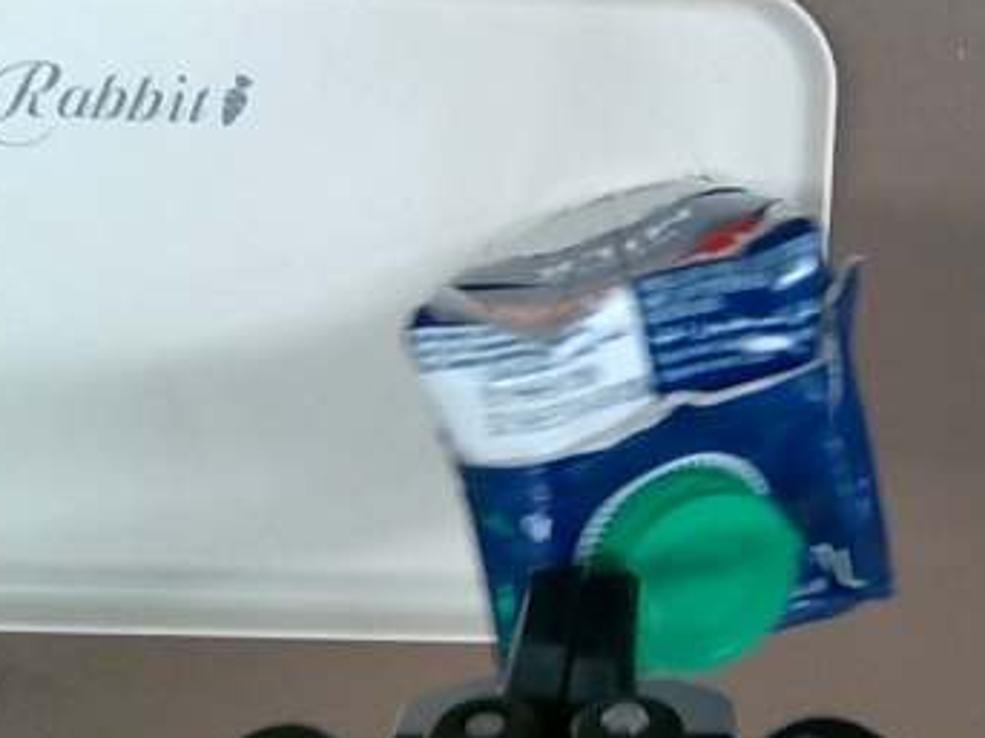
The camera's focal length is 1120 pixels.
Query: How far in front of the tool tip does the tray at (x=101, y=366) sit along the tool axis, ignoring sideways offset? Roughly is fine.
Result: 20 centimeters
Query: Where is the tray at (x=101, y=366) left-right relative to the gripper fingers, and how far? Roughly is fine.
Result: 17 centimeters to the left
